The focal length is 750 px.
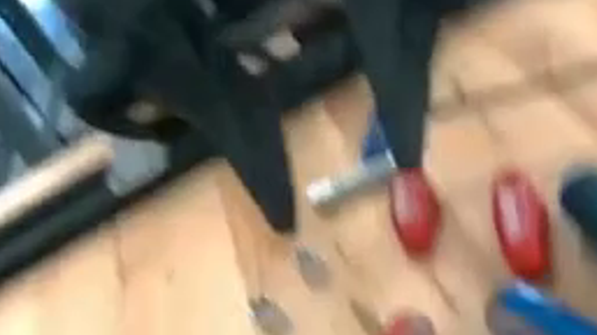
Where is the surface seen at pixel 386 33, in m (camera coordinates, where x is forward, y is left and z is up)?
(0.249, -0.029, 0.042)

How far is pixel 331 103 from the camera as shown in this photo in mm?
590

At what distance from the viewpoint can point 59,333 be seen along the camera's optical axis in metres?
0.527

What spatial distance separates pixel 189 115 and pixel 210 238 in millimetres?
251

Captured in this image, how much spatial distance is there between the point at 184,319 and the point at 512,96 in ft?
0.824

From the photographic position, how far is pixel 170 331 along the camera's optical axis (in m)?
0.466

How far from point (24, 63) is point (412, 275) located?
86.66 inches

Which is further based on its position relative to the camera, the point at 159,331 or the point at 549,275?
the point at 159,331

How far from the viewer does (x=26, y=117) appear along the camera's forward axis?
2108 mm

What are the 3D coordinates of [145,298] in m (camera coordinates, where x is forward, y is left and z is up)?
(0.508, 0.104, -0.090)

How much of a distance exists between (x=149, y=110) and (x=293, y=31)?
68 mm

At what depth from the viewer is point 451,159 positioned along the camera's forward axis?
46.3 centimetres

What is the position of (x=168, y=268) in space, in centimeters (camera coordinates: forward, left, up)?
(52.2, 9.0, -7.1)

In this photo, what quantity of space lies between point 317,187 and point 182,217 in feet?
0.415

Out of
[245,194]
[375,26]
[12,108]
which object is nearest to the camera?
[375,26]

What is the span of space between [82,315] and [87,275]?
1.72 inches

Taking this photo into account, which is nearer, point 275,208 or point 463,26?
point 275,208

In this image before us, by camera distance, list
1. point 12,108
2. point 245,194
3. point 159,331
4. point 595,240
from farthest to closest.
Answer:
point 12,108
point 245,194
point 159,331
point 595,240

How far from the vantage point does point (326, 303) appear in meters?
0.417

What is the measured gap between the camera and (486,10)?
58.4 cm

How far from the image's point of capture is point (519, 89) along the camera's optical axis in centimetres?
48.7

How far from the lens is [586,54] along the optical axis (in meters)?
0.480

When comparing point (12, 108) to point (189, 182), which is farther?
point (12, 108)
